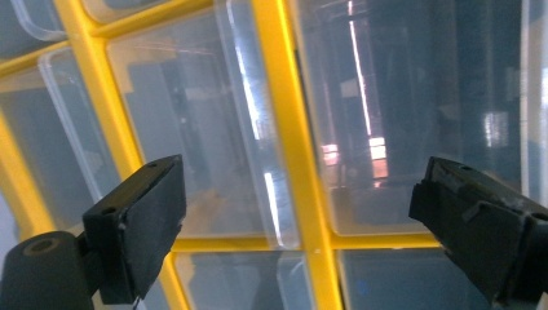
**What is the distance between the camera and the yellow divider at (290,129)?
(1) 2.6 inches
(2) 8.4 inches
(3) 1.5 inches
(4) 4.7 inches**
4

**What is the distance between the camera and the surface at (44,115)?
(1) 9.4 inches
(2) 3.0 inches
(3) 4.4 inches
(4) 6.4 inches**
4

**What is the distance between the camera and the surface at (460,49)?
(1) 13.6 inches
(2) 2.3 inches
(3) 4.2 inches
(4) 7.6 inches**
3

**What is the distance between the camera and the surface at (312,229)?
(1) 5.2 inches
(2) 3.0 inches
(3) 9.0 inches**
1

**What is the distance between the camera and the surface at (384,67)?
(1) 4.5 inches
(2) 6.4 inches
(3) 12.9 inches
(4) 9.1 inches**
1

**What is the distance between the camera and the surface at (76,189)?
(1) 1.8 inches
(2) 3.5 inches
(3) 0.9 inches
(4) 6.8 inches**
4

